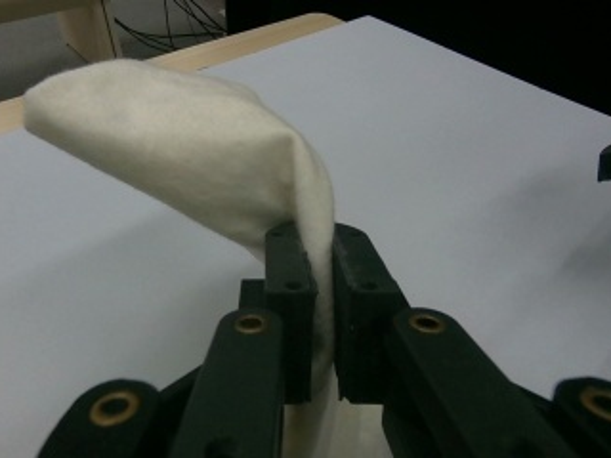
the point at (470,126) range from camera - 408 mm
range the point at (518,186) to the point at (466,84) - 170 mm
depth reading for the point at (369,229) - 301 mm
